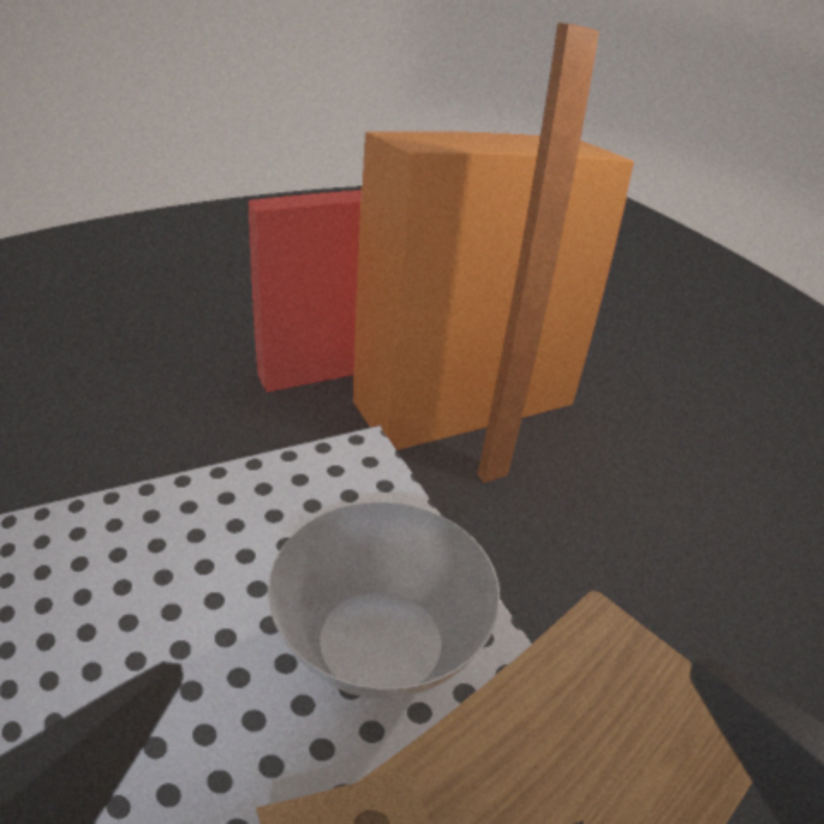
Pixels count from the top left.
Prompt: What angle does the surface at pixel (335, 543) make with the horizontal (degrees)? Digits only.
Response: 69

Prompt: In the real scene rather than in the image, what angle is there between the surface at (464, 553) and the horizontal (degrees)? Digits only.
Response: 75

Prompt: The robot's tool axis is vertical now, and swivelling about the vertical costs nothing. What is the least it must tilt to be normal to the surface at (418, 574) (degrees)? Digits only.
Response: 62

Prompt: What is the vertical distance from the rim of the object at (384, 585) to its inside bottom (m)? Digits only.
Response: 0.074

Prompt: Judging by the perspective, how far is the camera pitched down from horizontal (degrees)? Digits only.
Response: 37

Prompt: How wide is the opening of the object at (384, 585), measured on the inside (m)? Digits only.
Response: 0.153

